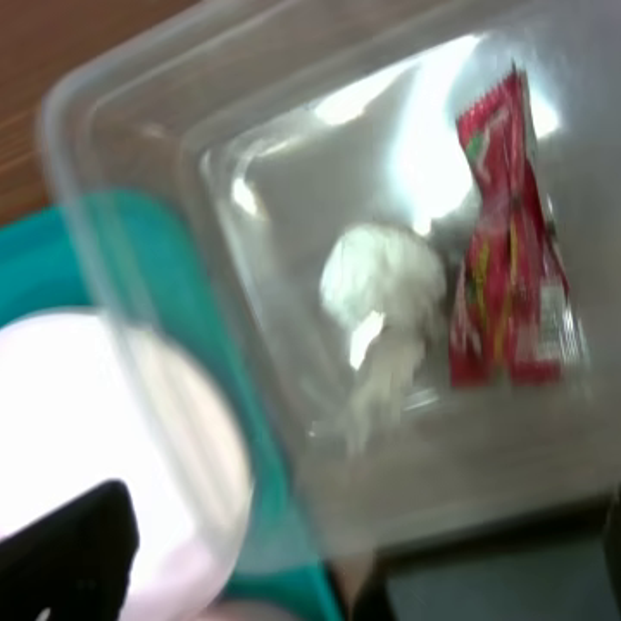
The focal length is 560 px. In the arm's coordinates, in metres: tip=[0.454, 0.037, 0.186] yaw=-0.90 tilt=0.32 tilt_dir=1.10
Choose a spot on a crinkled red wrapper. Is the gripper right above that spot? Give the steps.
Crinkled red wrapper: pixel (513, 282)
Going straight down, the gripper lands at: (418, 335)
Gap right in the picture ≈ 0.040 m
Gap up in the picture ≈ 0.027 m
Picture right, in the arm's axes = (cos(yaw), sin(yaw)) = (cos(-0.90), sin(-0.90)) = (0.622, -0.783)
Picture up, in the arm's axes = (-sin(yaw), cos(yaw)) = (0.783, 0.622)
Move = gap right × picture right + gap up × picture up = 0.040 × (0.622, -0.783) + 0.027 × (0.783, 0.622) = (0.046, -0.015) m
New position = tip + move = (0.454, 0.037) + (0.046, -0.015) = (0.500, 0.022) m
Length of the move = √(0.046² + (-0.015)²) = 0.048 m
Lined up (within 0.02 m)? 0.048 ≥ 0.02, so no
